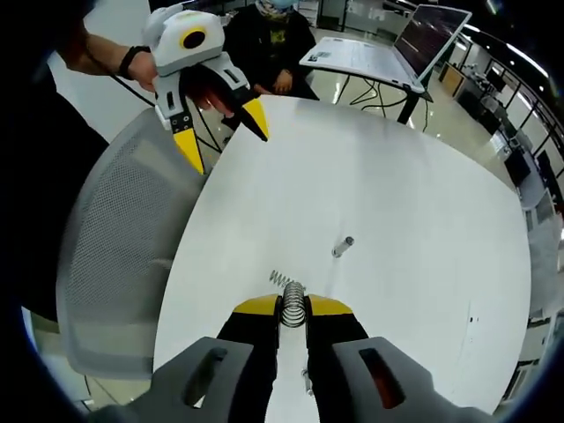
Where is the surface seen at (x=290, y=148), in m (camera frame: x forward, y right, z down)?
(0.348, 0.002, -0.131)

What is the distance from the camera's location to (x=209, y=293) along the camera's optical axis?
23.5cm

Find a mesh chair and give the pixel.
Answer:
(115, 248)

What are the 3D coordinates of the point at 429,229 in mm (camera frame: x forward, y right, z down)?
(280, 265, 27)

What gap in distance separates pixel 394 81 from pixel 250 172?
340 millimetres

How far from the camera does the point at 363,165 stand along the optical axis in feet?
1.10

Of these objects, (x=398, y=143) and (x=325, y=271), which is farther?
(x=398, y=143)

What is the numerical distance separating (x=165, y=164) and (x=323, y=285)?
1.041ft

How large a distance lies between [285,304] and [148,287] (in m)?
0.29

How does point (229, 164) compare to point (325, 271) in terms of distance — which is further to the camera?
point (229, 164)

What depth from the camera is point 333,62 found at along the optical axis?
28.5 centimetres

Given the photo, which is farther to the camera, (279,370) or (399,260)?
(399,260)

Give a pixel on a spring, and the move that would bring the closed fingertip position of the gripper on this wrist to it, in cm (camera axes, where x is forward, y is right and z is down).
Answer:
(293, 305), offset (-1.5, -0.2, -0.4)

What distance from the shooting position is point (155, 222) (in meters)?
0.27

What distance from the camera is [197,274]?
0.25 m

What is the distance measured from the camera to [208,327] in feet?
0.70

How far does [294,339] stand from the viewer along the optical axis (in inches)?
8.36

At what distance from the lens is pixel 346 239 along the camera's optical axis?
0.21 m

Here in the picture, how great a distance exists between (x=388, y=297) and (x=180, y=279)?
12.55 inches
